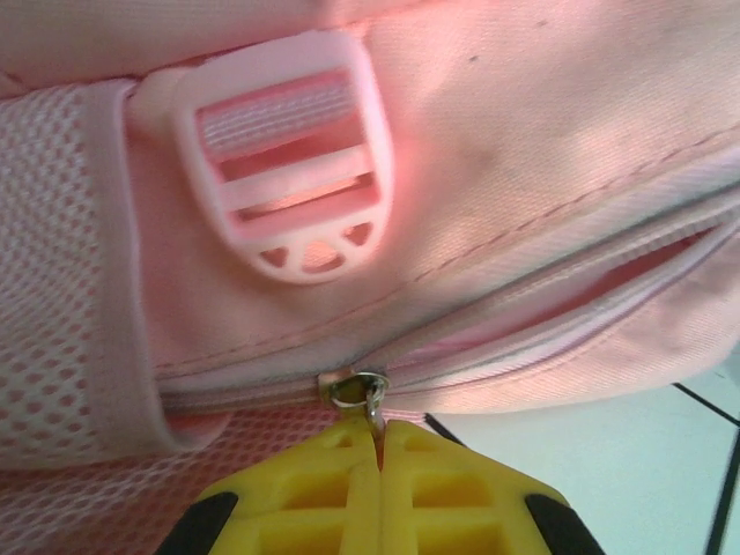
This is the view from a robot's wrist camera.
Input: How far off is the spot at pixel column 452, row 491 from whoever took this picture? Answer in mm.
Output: 73
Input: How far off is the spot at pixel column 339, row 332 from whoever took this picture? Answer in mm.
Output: 98
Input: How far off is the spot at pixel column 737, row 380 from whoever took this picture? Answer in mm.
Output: 201
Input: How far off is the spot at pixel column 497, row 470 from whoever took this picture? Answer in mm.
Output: 71
